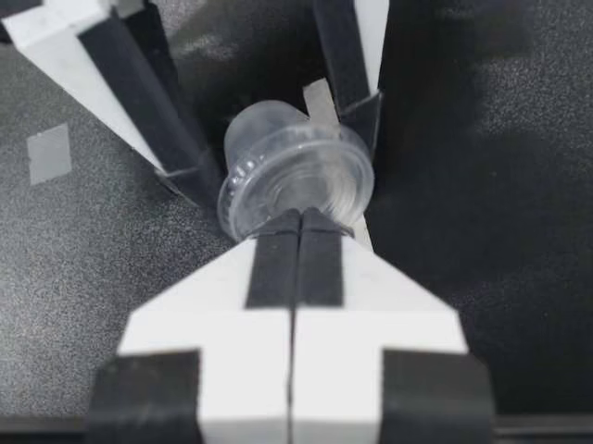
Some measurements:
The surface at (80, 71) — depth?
130 mm
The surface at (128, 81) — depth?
135 mm
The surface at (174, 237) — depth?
206 mm
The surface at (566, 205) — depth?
171 mm
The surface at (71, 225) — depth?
220 mm
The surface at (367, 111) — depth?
165 mm
